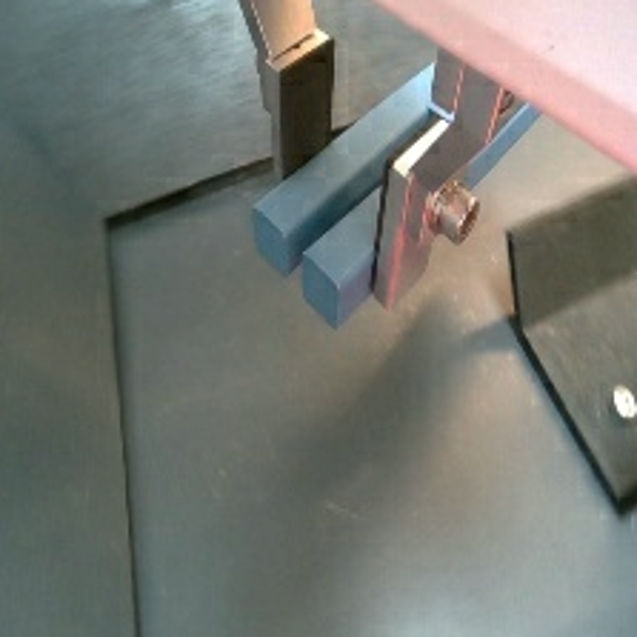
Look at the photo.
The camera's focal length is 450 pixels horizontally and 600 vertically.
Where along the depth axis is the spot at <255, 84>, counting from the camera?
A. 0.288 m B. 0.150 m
A

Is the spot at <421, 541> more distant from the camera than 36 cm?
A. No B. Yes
A

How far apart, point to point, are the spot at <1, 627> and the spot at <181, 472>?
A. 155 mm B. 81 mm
B

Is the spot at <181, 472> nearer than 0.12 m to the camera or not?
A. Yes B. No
B

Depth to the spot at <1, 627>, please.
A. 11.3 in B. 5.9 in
B

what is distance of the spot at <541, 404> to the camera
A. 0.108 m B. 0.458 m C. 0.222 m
C

